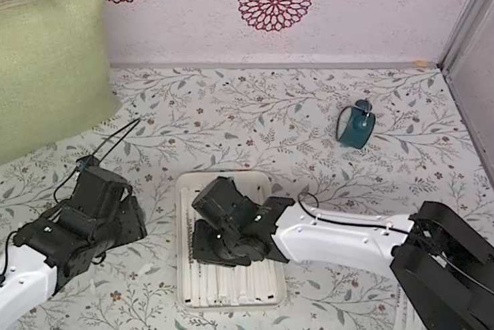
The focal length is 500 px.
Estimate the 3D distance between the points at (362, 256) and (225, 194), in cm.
22.2
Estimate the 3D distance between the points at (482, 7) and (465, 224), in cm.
79.8
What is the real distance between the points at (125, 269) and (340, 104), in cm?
61.9
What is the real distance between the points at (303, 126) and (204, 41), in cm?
32.4
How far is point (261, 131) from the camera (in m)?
1.121
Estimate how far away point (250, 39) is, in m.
1.235
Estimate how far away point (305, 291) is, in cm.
88.5
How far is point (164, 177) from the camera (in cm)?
103.7
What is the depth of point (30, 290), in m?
0.540
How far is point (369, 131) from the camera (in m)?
1.037
